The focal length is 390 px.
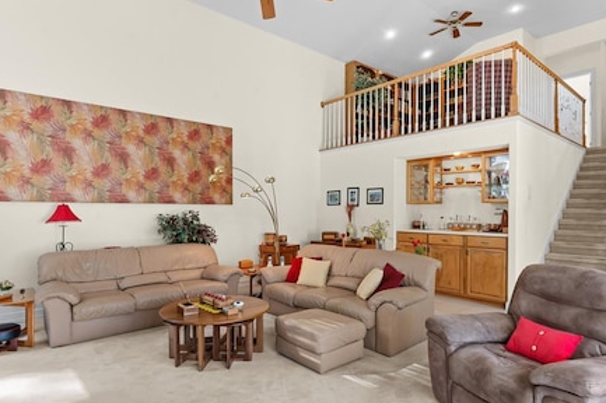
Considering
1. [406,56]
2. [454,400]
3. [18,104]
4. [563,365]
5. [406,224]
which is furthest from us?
[406,56]

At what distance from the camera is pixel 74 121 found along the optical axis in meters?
5.26

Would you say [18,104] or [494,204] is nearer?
[18,104]

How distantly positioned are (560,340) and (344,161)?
563 cm

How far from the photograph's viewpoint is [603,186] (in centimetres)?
656

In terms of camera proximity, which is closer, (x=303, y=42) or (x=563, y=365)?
(x=563, y=365)

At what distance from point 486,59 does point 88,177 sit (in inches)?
230

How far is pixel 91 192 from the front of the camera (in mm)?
5347

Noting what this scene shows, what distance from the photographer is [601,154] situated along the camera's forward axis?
7.25 meters

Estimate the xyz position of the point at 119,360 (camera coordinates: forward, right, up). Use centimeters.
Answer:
(353, -166, -145)

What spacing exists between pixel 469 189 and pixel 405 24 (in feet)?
11.3

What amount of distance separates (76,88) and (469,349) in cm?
550

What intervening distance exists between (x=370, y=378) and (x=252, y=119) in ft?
16.9

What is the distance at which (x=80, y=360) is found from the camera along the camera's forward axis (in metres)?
3.54

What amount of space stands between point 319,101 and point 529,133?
161 inches

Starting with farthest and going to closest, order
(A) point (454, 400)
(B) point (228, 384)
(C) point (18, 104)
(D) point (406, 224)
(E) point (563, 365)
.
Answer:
(D) point (406, 224)
(C) point (18, 104)
(B) point (228, 384)
(A) point (454, 400)
(E) point (563, 365)

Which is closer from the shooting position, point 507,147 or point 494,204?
point 507,147

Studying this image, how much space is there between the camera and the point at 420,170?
23.1 feet

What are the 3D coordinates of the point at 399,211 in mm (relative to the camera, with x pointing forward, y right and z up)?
(6842, 1692, -195)

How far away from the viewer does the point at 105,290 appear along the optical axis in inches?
183

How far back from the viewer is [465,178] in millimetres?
6810

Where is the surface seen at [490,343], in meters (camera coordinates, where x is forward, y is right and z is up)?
(2.64, 1.29, -0.98)

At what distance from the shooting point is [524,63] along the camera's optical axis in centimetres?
554
